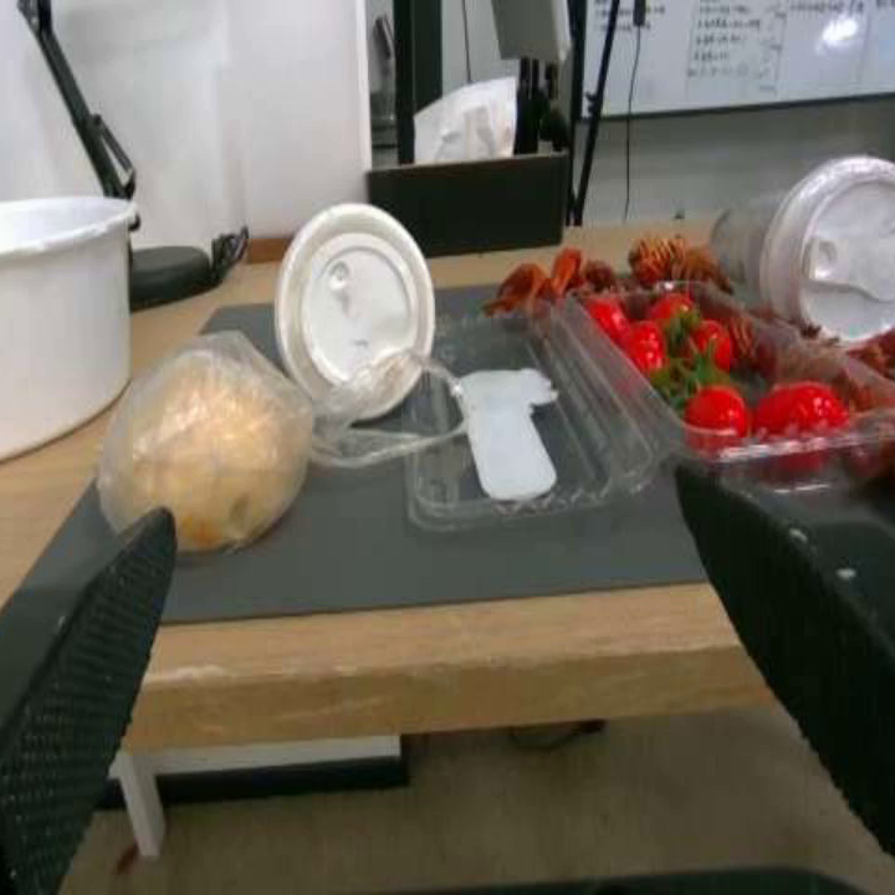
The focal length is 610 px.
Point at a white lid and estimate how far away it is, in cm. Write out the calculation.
Position in the image: (353, 287)
Opposite edges: (276, 324), (424, 262)
Apparent size = √((424 − 276)² + (324 − 262)²) = 160 px
Physical size ≈ 8.6 cm
Distance from the camera = focal length × physical size ÷ apparent size = 610 × 8.6 ÷ 160 = 32.8 cm
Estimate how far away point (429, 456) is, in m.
0.300
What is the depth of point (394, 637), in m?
0.211
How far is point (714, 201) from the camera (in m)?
2.705
